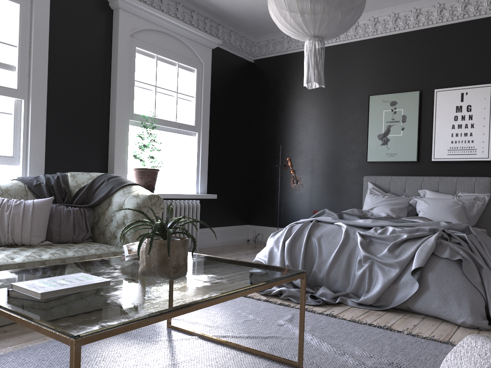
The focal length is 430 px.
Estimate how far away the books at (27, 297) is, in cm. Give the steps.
Edge pixels: (8, 289), (76, 294)
Physical size ≈ 27.8 cm
Size in the image = √((76 − 8)² + (294 − 289)²) = 68 px
Distance from the camera = focal length × physical size ÷ size in the image = 430 × 27.8 ÷ 68 = 175.8 cm
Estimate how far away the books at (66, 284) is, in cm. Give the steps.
Edge pixels: (12, 295), (110, 280)
Physical size ≈ 40.2 cm
Size in the image = √((110 − 12)² + (295 − 280)²) = 99 px
Distance from the camera = focal length × physical size ÷ size in the image = 430 × 40.2 ÷ 99 = 174.6 cm
